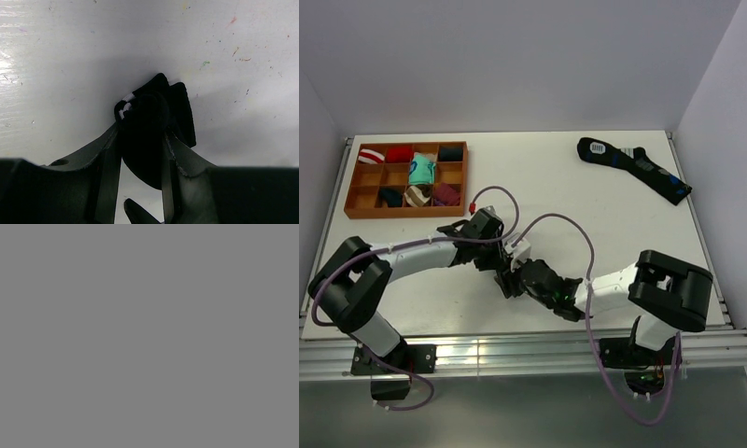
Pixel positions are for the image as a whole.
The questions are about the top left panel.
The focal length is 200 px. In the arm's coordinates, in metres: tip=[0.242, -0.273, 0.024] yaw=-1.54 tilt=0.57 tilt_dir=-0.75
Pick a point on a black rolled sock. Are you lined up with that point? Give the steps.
Black rolled sock: pixel (143, 122)
Spot straight below the gripper: (142, 126)
Gap right in the picture ~ -0.006 m
Gap up in the picture ~ 0.015 m
Picture right, in the arm's axes = (cos(yaw), sin(yaw)) = (cos(-1.54), sin(-1.54)) = (0.031, -1.000)
Picture up, in the arm's axes = (-sin(yaw), cos(yaw)) = (1.000, 0.031)
Move = gap right * picture right + gap up * picture up = -0.006 * (0.031, -1.000) + 0.015 * (1.000, 0.031) = (0.015, 0.006) m
New position = tip + move = (0.242, -0.273) + (0.015, 0.006) = (0.257, -0.267) m
Distance to move = sqrt(0.015**2 + 0.006**2) = 0.016 m
Lined up (within 0.02 m)? 0.016 < 0.02, so yes
